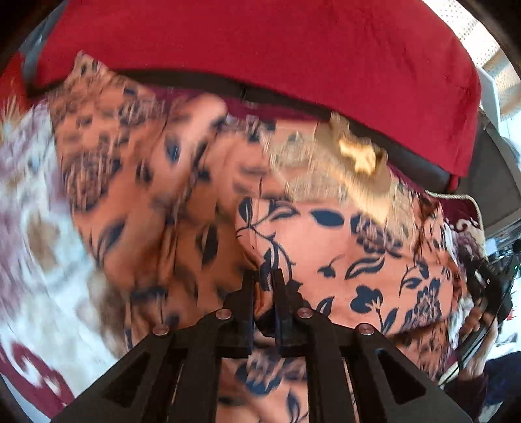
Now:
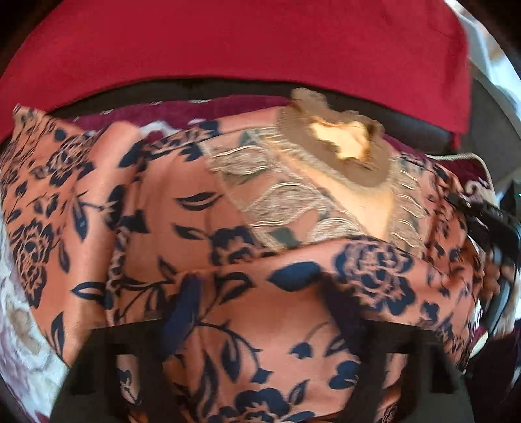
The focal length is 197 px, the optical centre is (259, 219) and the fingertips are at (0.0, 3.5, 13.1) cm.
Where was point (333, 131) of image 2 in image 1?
[352, 150]
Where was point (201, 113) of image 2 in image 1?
[254, 111]
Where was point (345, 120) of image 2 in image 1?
[361, 144]
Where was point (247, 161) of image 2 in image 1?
[293, 152]
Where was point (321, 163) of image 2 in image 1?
[343, 168]
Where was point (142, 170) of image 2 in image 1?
[215, 137]
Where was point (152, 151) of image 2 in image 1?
[223, 126]
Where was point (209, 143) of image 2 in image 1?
[266, 133]
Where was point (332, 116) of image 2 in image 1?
[353, 139]
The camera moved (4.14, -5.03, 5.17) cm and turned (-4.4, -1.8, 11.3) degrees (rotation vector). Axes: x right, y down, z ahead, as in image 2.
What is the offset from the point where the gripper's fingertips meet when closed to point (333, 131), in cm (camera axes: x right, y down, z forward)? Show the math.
Match in image 1: (352, 150)
Lens distortion: too large to triangulate
Depth by eye ~ 16.4 cm
Right of the camera ~ 6.9 cm
Down from the camera ~ -8.3 cm
Offset = (right, down, depth) - fingertips = (6.9, -8.3, 16.4) - (0.0, 3.5, 13.1) = (6.9, -11.8, 3.3) cm
Between the fingers? no
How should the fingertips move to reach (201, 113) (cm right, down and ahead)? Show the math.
Match in image 1: (254, 111)
Lens distortion: too large to triangulate
Depth by eye ~ 22.6 cm
Right of the camera ~ -7.8 cm
Down from the camera ~ -14.2 cm
Offset = (right, down, depth) - fingertips = (-7.8, -14.2, 22.6) - (0.0, 3.5, 13.1) = (-7.8, -17.7, 9.5) cm
Between the fingers? no
